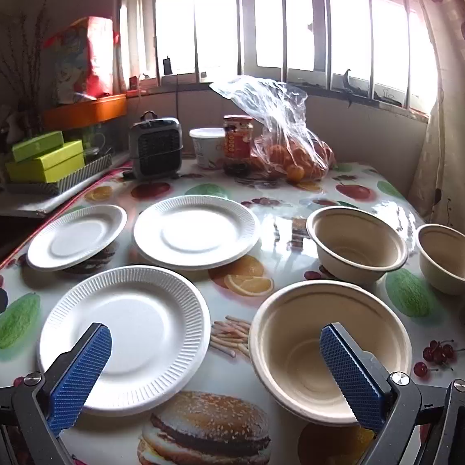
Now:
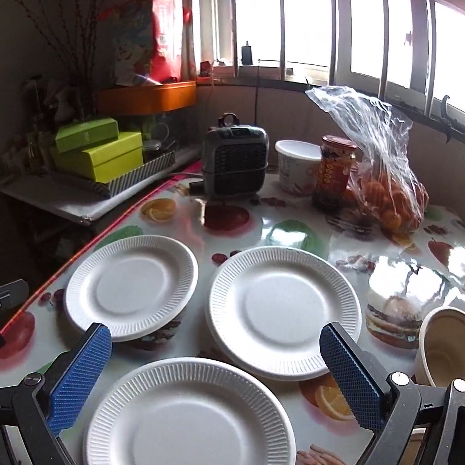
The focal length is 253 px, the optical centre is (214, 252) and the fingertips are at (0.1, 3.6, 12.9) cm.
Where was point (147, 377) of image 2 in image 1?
[88, 285]
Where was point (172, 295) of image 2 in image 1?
[107, 235]
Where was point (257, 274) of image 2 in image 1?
[172, 213]
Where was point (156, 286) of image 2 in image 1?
[96, 234]
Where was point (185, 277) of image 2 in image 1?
[117, 223]
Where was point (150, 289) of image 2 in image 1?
[91, 236]
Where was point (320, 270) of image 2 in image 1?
[224, 205]
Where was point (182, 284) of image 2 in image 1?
[114, 227]
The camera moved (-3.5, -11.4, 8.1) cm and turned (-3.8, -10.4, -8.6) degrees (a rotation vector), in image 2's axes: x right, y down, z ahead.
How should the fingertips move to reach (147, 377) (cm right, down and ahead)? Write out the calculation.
Match in image 1: (88, 285)
Lens distortion: too large to triangulate
Depth: about 20.8 cm
Right of the camera: about -6.2 cm
Down from the camera: about 11.5 cm
From the fingertips = (right, down, depth) - fingertips = (-6.2, 11.5, 20.8) - (0.1, 3.6, 12.9) = (-6.3, 7.9, 7.9) cm
Would the fingertips close on that exact spot? no
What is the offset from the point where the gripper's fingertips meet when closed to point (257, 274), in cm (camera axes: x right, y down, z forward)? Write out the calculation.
Match in image 1: (172, 213)
Lens distortion: small
With the camera's turn undone = (172, 213) rotated by (3.8, 10.4, 8.6) degrees = (225, 194)
Parallax in y = 194 - 274 = -80 px
Pixels from centre = 194 - 252 = -58 px
Depth = (focal length * move down - pixels from centre * move ahead) / parallax = (253 * (-11.4) - (-58) * 8.1) / (-80) = (-2884.2 - (-469.8)) / (-80) = -2414.4 / (-80) = 30.2 cm
Right of the camera = (x - centre x) * depth / focal length = (257 - 214) * 30.2 / 253 = 5.1 cm
Down from the camera = (y - centre y) * depth / focal length = (274 - 252) * 30.2 / 253 = 2.6 cm
From the fingertips = (right, down, depth) - fingertips = (5.1, 2.6, 30.2) - (0.1, 3.6, 12.9) = (5.0, -1.0, 17.3) cm
Would the fingertips close on that exact spot? no
